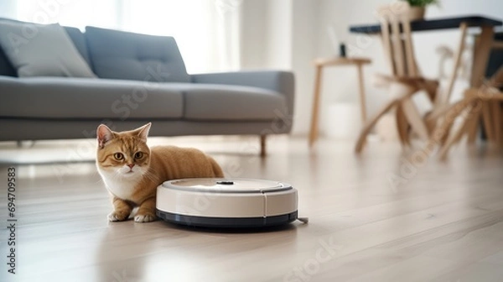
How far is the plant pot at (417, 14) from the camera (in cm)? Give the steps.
Endpoints: (408, 13), (425, 13)
Real size ~ 10.0 cm
Size in the image = 425 - 408 = 17 px
Focal length ~ 560 px
Depth = focal length * real size / size in the image = 560 * 10.0 / 17 = 329.4 cm
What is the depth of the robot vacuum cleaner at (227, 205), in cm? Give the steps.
Endpoints: (156, 201), (298, 204)
Real size ~ 29.1 cm
Size in the image = sqrt((298 - 156)**2 + (204 - 201)**2) = 142 px
Depth = focal length * real size / size in the image = 560 * 29.1 / 142 = 114.8 cm
